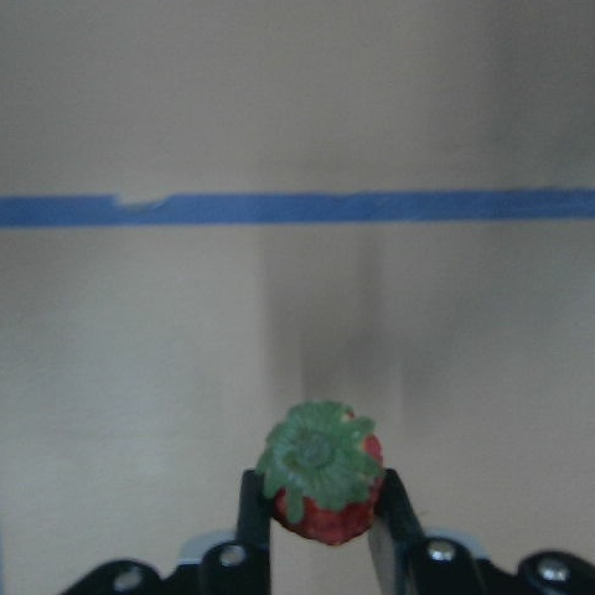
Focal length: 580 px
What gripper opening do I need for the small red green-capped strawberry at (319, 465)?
30 mm

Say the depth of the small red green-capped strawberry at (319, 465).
140 mm

